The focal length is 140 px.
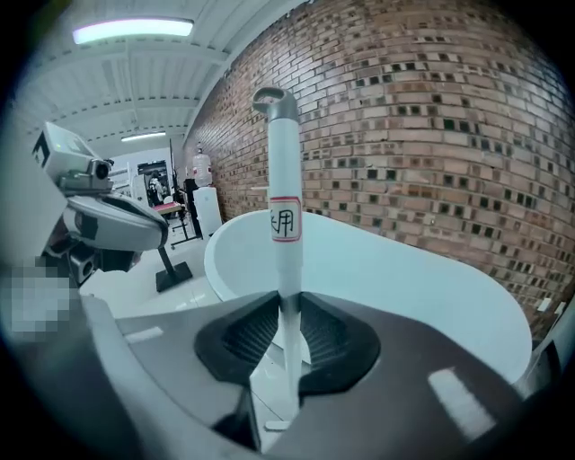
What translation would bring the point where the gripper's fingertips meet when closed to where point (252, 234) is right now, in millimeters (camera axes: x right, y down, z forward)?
(-168, -16, 540)

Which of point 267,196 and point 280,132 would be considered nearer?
point 280,132

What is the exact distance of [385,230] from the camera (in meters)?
0.60

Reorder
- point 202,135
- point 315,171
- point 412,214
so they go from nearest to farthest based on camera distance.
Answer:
1. point 412,214
2. point 315,171
3. point 202,135

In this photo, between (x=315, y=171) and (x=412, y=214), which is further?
(x=315, y=171)

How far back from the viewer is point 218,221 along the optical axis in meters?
1.83

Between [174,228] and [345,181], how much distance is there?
3.52m

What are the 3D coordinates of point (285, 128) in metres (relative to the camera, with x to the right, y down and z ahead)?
(-0.003, -0.072, 0.086)

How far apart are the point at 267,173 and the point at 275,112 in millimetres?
1066

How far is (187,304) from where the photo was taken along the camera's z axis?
0.86 meters

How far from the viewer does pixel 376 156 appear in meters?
0.53

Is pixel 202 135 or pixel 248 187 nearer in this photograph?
pixel 248 187

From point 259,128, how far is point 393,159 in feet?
3.35

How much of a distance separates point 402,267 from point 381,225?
223 mm

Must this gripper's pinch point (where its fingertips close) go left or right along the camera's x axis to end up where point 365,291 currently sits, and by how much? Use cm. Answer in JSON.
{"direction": "right", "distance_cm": 36.7}

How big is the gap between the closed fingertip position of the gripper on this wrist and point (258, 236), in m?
0.58

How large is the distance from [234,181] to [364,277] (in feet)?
5.10

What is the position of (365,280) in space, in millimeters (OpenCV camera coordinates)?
(356, 249, 561)

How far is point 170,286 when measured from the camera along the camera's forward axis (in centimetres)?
100.3

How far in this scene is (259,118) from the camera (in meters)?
0.94

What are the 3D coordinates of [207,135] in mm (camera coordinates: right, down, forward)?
(-1364, -1540, 1807)

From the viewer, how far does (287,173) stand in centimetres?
9.2

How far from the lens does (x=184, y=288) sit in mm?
1012

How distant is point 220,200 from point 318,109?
1.87 metres

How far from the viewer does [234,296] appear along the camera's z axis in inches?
10.70

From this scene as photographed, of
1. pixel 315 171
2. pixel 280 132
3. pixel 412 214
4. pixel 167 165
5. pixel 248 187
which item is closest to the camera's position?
pixel 280 132

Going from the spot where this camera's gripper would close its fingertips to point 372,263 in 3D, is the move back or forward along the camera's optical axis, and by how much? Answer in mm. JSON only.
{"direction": "forward", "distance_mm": 460}
